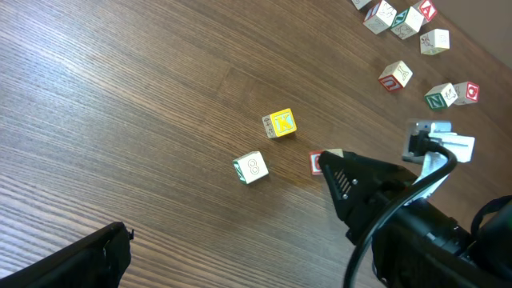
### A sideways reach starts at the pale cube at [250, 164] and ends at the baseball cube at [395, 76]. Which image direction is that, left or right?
right

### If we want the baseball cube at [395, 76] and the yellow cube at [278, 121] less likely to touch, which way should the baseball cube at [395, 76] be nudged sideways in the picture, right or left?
right

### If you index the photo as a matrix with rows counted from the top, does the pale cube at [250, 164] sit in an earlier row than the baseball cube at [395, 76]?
no

